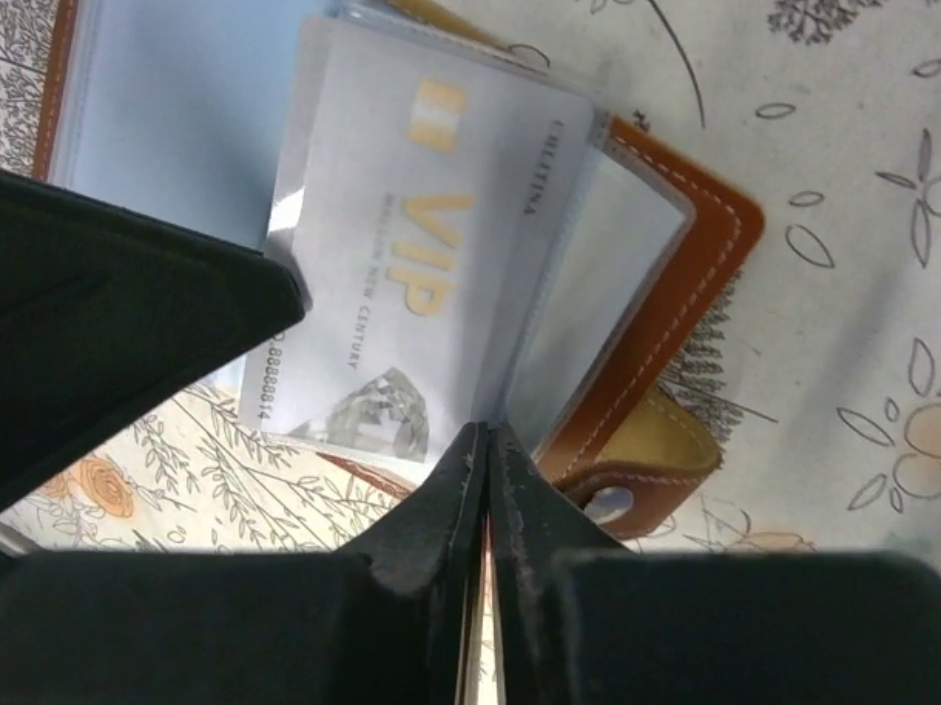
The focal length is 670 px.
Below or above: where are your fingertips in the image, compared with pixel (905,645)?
In the image, the fingertips are above pixel (905,645).
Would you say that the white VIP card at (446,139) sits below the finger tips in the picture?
No.
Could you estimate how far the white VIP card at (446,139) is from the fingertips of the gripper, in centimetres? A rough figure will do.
Estimated at 6 centimetres.
